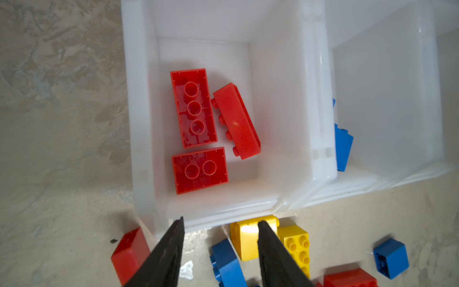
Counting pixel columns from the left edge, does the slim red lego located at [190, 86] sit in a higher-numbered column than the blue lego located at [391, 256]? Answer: no
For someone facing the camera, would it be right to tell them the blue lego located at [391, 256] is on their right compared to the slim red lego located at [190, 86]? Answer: no
